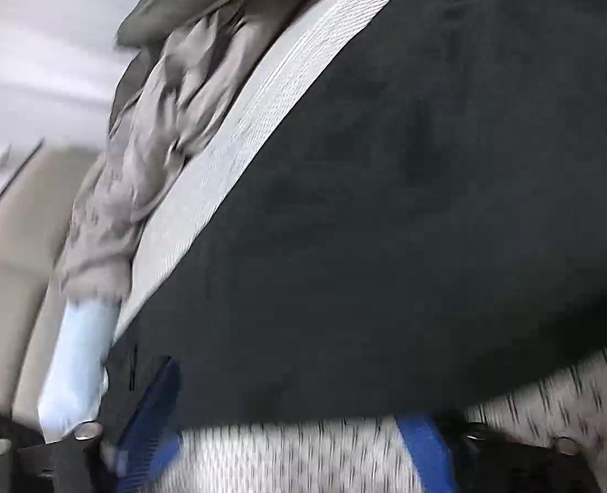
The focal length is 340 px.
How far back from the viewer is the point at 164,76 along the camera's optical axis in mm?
673

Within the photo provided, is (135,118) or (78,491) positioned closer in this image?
(78,491)

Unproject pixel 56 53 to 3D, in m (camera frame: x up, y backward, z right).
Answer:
(1.077, -1.209, -1.269)

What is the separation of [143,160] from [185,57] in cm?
29.1

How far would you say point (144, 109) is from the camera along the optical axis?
0.728 metres

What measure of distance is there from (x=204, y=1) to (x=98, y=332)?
87.4 centimetres

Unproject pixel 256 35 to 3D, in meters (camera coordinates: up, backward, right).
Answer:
(0.458, -0.619, -0.089)

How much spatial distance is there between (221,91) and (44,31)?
4.731 feet

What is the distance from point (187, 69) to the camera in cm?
67.1

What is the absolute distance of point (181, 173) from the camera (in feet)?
2.718

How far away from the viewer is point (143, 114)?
0.732 meters

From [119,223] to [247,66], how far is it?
593mm

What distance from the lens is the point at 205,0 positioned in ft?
1.757

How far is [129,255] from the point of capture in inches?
35.97

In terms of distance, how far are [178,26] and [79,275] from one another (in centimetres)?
73.4

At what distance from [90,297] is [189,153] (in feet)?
1.657

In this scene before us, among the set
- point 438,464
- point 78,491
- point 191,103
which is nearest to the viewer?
point 78,491

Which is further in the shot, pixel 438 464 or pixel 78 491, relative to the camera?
pixel 438 464

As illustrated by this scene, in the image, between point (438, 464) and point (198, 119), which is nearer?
point (438, 464)

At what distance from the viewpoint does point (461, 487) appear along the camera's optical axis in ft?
0.183

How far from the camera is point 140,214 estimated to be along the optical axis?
90.5 centimetres

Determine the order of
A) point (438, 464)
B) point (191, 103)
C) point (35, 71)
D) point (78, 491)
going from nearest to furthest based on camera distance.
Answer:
point (78, 491), point (438, 464), point (191, 103), point (35, 71)

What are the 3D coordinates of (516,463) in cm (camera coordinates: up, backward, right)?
(-5.0, -5.6, 5.3)
